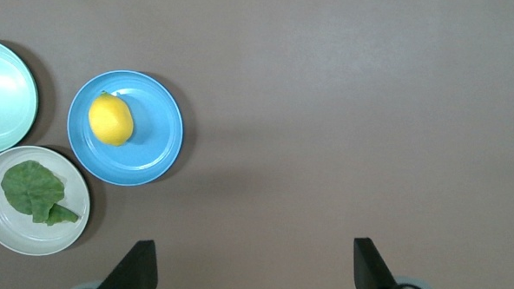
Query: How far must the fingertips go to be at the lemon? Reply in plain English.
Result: The separation between the fingertips and the lemon measures 447 mm.
